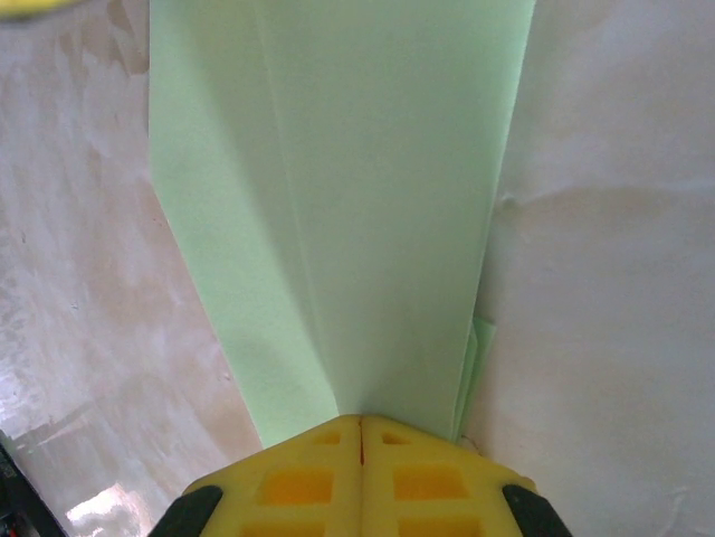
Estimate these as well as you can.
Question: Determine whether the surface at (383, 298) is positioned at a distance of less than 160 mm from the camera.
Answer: Yes.

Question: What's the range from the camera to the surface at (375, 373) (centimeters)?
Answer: 8.6 cm.

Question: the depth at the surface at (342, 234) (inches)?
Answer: 3.2 in.

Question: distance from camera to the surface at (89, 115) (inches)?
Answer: 5.6 in.

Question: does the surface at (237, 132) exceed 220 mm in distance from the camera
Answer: No.

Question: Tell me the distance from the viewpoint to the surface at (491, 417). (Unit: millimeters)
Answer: 75 mm.

